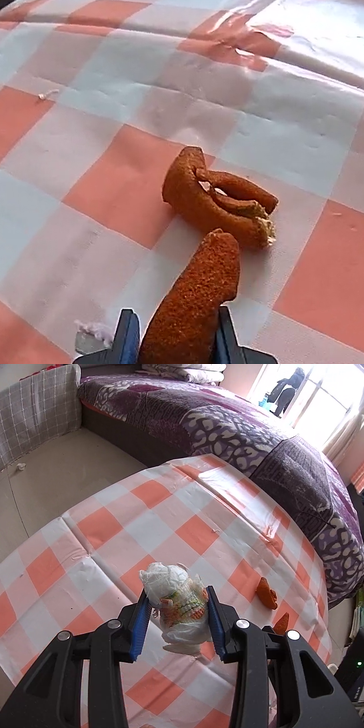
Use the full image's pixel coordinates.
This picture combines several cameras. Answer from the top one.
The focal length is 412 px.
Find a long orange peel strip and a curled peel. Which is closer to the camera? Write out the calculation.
Long orange peel strip: pixel (187, 346), depth ≈ 10.3 cm
Curled peel: pixel (222, 202), depth ≈ 15.6 cm
Comparison: 10.3 < 15.6
Closer to the camera: long orange peel strip
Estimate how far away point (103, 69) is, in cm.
24.1
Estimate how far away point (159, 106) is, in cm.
21.6
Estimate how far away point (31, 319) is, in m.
0.166
